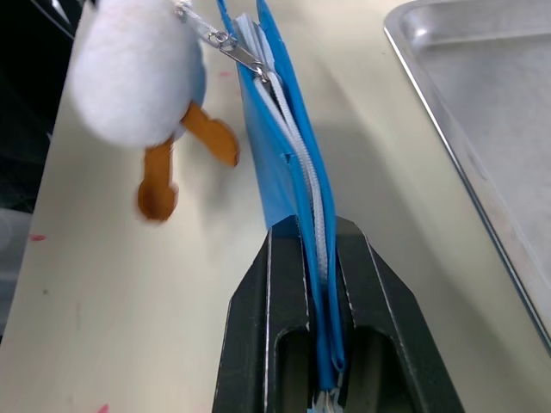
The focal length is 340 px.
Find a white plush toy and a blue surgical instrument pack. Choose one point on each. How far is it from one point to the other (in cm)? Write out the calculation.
White plush toy: pixel (138, 72), depth ≈ 11.9 cm
Blue surgical instrument pack: pixel (281, 146), depth ≈ 9.2 cm
Offset in the image plane ≈ 5.9 cm
Depth offset = 11.9 - 9.2 = 2.7 cm
Distance = sqrt(offset in the image plane^2 + depth offset^2) = sqrt(5.9^2 + 2.7^2) = 6.5 cm
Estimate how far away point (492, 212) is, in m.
0.163
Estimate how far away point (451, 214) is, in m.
0.167
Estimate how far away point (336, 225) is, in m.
0.078
